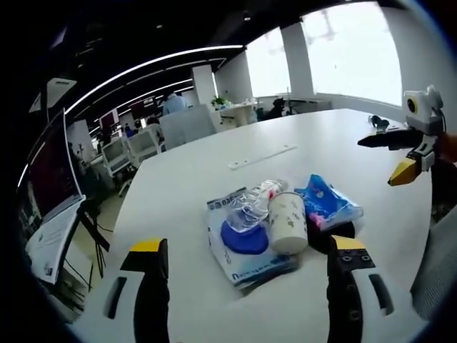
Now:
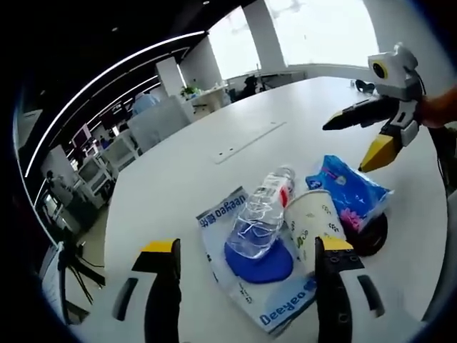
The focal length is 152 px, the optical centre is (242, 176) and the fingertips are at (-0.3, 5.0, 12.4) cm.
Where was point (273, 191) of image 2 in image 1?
[264, 191]
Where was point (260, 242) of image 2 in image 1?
[247, 224]
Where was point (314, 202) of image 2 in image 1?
[286, 198]
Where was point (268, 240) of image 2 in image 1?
[253, 223]
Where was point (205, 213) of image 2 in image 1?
[214, 200]
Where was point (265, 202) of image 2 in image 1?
[257, 196]
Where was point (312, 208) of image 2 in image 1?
[284, 201]
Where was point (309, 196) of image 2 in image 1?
[284, 194]
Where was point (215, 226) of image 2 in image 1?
[219, 210]
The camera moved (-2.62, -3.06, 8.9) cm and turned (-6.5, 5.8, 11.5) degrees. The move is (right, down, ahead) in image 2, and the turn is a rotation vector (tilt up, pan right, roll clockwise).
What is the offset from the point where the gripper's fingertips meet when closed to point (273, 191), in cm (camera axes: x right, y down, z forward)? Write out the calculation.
Match in image 1: (264, 191)
Lens distortion: small
Corrected for the turn = (264, 191) rotated by (6.5, -5.8, -11.5) degrees = (249, 171)
Disparity in x = 249 - 273 = -24 px
Pixels from centre = 249 - 242 = 7 px
Depth = (focal length × move right - pixels from centre × move ahead) / disparity = (152 × (-2.62) - 7 × 8.9) / (-24) = (-398.24 - 62.3) / (-24) = -460.54 / (-24) = 19.2 cm
Right of the camera = (x - centre x) × depth / focal length = (273 - 242) × 19.2 / 152 = 3.9 cm
Down from the camera = (y - centre y) × depth / focal length = (191 - 176) × 19.2 / 152 = 1.9 cm
From the fingertips = (right, down, depth) - fingertips = (3.9, 1.9, 19.2) - (-0.3, 5.0, 12.4) = (4.2, -3.1, 6.8) cm
If I closed now, would that point be between the fingertips? no
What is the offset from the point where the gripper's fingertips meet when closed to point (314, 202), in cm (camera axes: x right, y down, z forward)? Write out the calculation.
Match in image 1: (286, 198)
Lens distortion: too large to triangulate
Depth by eye ≈ 14.5 cm
Right of the camera ≈ 7.5 cm
Down from the camera ≈ 2.8 cm
From the fingertips = (right, down, depth) - fingertips = (7.5, 2.8, 14.5) - (-0.3, 5.0, 12.4) = (7.8, -2.2, 2.1) cm
If I closed now, would that point be between the fingertips? no
